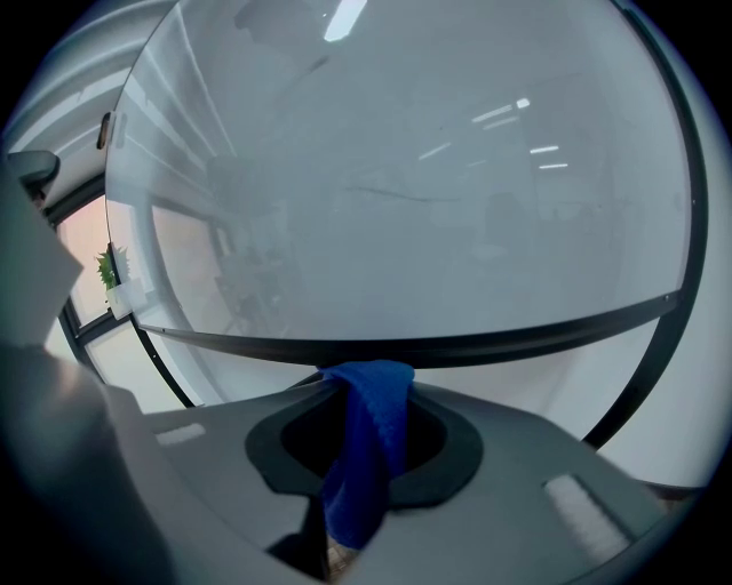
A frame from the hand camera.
[request] Taking depth into account, what's the distance between the surface at (384,438) and the surface at (470,402)? In mm, please. A rough figure will do.
[reply] I'd say 48 mm.
[request] Give me the range from the camera to the surface at (438,411). In mm, please. A rough figure will do.
[reply] It's roughly 63 mm from the lens.
[request] What is the distance between the camera and the blue cloth at (370,447)? In mm, please. A rough figure will do.
[reply] The blue cloth at (370,447) sits about 78 mm away.
[request] depth from camera for the surface at (502,418)
In mm, please. A rough figure will do.
[reply] About 49 mm from the camera.
